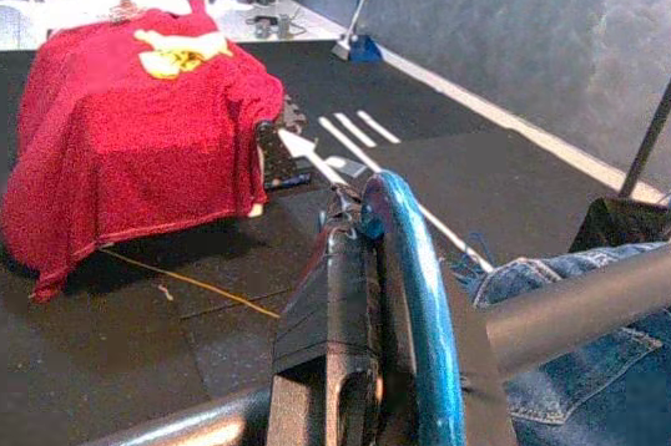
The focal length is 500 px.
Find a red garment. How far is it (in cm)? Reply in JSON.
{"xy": [130, 153], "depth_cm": 109.8}
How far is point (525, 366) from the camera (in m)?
0.115
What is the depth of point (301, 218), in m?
1.462
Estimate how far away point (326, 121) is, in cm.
194.0
